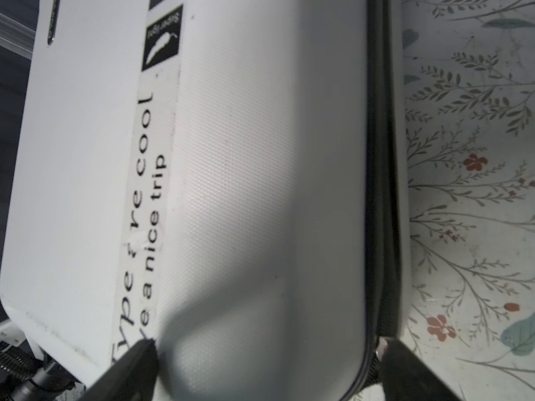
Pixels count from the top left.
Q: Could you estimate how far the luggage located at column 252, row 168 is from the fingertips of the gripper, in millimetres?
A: around 59 mm
